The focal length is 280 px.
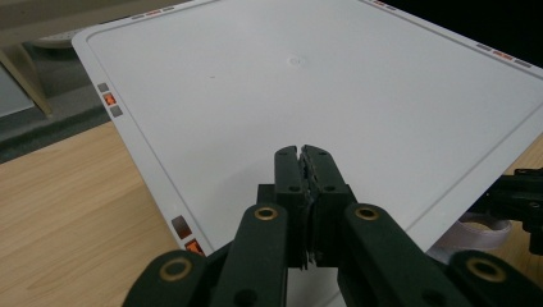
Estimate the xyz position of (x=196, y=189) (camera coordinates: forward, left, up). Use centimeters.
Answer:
(11.8, 3.1, -1.6)

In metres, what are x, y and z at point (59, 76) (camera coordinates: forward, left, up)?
(1.438, 1.103, 0.403)

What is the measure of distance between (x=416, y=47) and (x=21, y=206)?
0.413 meters

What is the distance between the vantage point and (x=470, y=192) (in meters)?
0.117

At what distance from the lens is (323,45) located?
200 millimetres

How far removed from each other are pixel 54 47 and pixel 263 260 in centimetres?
193.8

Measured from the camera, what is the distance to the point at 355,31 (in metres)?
0.214

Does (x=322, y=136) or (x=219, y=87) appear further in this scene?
(x=219, y=87)

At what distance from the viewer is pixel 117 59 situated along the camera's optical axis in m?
0.183

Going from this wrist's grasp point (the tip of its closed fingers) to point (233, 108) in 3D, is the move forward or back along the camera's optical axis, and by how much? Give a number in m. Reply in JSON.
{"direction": "forward", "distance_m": 0.041}

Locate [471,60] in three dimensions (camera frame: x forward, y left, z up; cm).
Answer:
(18.8, -13.8, 6.3)

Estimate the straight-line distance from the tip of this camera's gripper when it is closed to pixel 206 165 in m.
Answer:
0.042

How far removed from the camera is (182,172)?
123mm

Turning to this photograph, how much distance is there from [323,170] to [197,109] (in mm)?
93

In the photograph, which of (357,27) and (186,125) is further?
(357,27)

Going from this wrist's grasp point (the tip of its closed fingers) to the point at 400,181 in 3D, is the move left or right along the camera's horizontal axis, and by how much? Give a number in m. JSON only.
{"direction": "right", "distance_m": 0.047}

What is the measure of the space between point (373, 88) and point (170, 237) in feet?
0.767

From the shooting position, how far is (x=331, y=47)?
19.8 centimetres

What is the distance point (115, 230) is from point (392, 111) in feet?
0.921

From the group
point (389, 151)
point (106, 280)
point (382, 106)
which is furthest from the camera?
point (106, 280)

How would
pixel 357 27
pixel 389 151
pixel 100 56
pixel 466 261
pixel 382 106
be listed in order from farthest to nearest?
pixel 357 27
pixel 100 56
pixel 382 106
pixel 389 151
pixel 466 261

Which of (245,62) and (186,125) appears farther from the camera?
(245,62)

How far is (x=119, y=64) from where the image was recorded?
17.9 cm

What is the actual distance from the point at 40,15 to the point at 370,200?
1.375 meters

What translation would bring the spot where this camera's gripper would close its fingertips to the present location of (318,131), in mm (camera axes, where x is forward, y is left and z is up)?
(31, -14, 18)

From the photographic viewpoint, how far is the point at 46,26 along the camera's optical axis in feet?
3.423

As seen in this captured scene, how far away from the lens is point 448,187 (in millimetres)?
121
